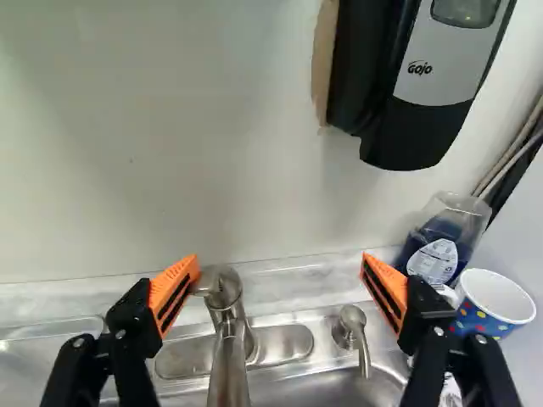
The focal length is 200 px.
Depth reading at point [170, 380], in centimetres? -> 31.0
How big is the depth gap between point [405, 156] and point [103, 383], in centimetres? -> 9.4
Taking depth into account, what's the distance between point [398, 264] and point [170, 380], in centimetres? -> 43.7
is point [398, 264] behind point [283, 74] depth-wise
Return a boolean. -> True
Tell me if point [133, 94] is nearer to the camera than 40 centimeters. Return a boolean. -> True
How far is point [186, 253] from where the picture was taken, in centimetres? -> 35.2
